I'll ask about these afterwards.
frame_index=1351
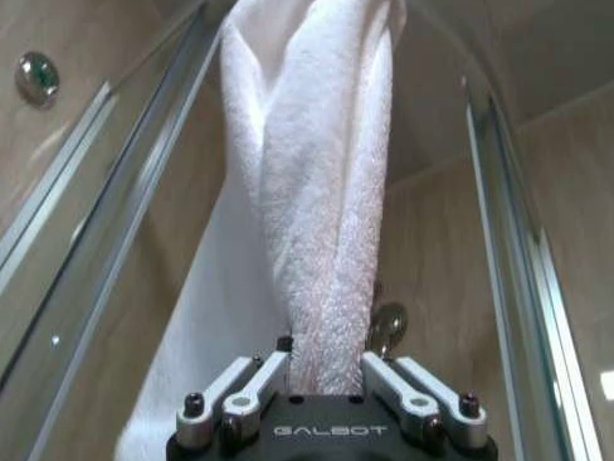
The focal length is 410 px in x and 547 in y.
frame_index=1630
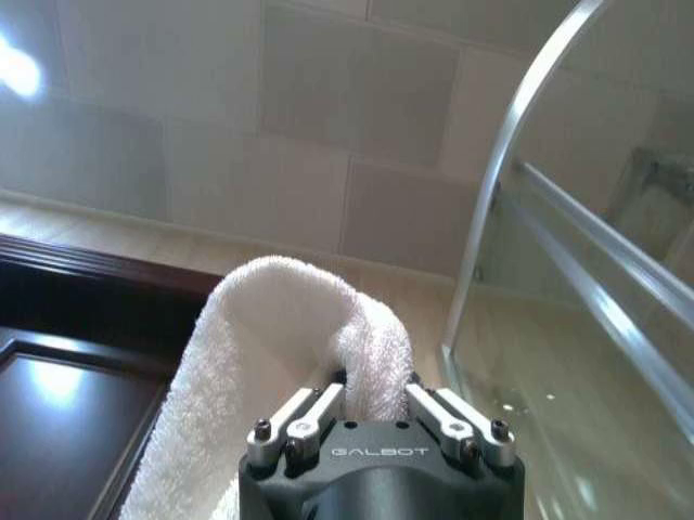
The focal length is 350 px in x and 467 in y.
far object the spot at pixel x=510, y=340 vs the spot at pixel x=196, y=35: The spot at pixel x=196, y=35.
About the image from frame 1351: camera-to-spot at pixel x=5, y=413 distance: 408 millimetres.
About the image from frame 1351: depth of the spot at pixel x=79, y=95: 1016 millimetres.
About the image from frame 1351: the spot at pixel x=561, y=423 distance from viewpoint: 459 millimetres.
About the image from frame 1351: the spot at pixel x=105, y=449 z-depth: 844 millimetres.
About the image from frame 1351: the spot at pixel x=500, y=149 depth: 766 millimetres.
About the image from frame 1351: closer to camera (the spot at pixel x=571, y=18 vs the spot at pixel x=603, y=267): The spot at pixel x=603, y=267.
